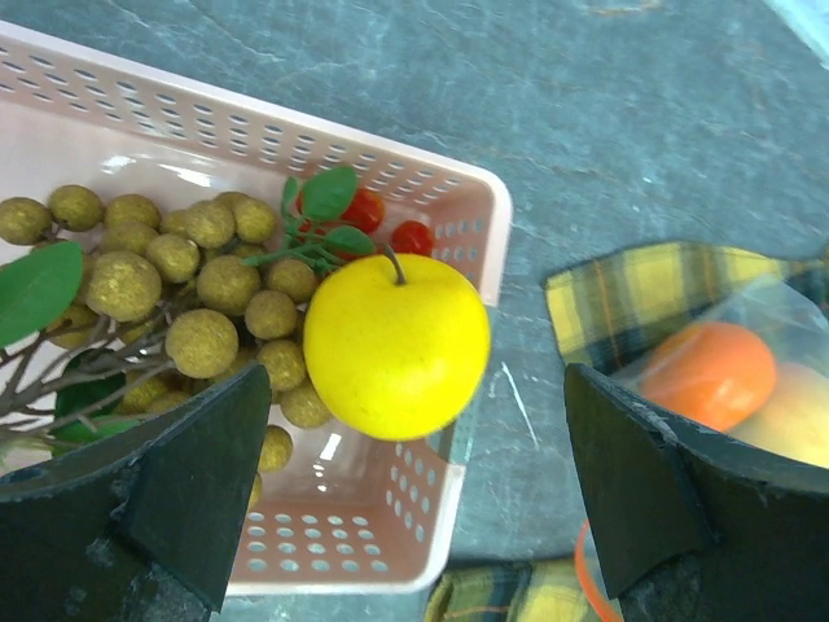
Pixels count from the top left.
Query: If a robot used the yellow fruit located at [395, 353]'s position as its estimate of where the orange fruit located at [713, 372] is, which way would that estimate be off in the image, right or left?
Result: left
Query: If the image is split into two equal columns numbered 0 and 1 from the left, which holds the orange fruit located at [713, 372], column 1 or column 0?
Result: column 1
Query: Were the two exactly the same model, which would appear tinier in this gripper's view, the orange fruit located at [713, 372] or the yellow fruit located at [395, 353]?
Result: the orange fruit
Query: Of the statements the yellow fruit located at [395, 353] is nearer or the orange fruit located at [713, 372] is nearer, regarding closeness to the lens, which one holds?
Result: the yellow fruit is nearer
